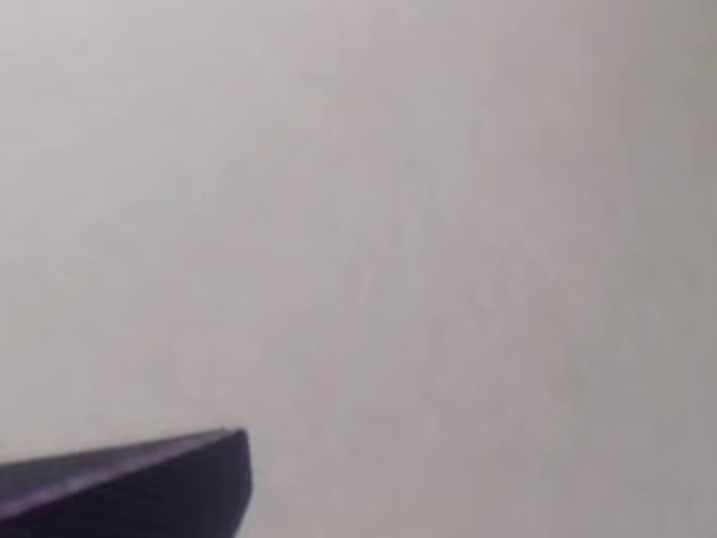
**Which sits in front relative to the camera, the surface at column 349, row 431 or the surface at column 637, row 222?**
surface at column 349, row 431

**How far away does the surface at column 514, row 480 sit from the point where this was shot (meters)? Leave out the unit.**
0.320

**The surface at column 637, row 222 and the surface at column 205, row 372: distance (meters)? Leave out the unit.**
0.201

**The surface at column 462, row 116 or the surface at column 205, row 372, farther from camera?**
surface at column 462, row 116

